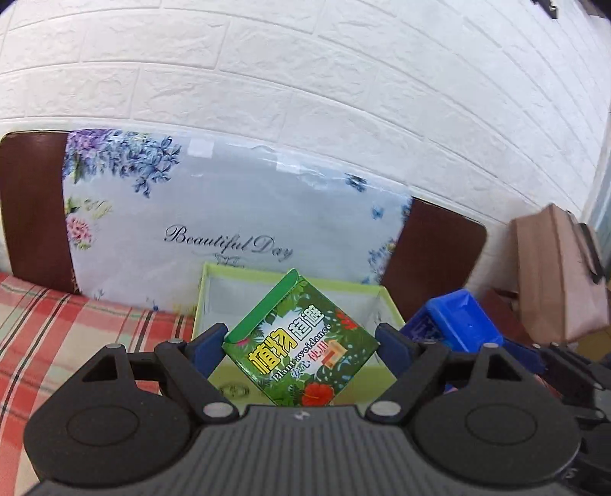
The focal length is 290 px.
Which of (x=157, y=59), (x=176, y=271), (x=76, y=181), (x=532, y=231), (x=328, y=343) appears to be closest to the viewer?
(x=328, y=343)

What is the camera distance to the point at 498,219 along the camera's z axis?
0.469 metres

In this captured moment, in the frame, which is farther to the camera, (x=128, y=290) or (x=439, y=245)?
(x=439, y=245)

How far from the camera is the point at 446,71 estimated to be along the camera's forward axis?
311 mm

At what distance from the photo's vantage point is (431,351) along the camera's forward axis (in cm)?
8.9

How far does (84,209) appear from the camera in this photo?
11.44 inches

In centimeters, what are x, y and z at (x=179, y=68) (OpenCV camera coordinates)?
(-14.5, -22.7, 26.1)

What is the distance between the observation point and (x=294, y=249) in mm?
388

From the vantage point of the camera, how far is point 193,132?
1.003 feet

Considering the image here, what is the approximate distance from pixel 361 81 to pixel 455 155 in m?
0.195

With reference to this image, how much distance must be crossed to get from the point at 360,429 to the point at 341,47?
1.247ft

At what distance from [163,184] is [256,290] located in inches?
7.64

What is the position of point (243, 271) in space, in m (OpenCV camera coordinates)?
(-0.078, 0.018, 0.384)

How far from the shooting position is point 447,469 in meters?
0.037

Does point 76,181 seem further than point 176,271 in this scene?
No

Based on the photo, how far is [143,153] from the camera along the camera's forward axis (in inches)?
11.15

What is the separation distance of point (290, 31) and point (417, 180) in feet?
0.919

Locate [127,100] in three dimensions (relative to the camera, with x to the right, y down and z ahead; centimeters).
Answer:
(-21.5, -19.6, 26.4)

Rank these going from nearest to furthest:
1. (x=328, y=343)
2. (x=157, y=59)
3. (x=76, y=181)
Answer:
(x=328, y=343)
(x=157, y=59)
(x=76, y=181)

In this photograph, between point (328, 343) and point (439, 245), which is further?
point (439, 245)

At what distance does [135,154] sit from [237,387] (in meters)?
0.292

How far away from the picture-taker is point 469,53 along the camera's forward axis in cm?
29.5

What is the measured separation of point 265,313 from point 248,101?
27.5 centimetres
